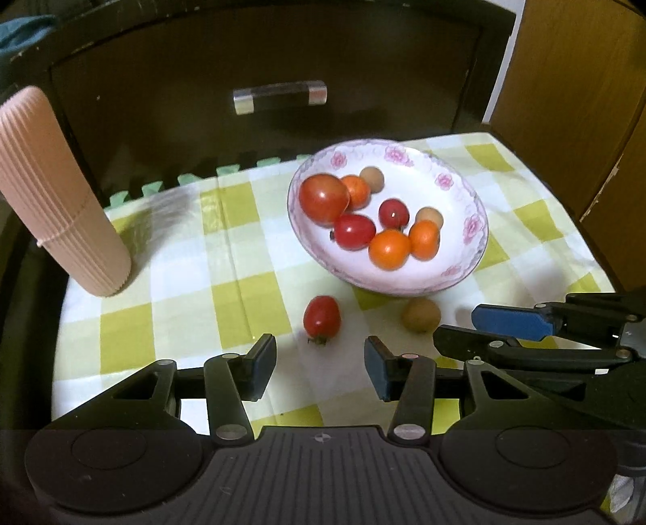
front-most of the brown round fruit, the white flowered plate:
brown round fruit
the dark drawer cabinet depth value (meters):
0.237
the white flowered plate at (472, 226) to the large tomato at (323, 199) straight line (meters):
0.137
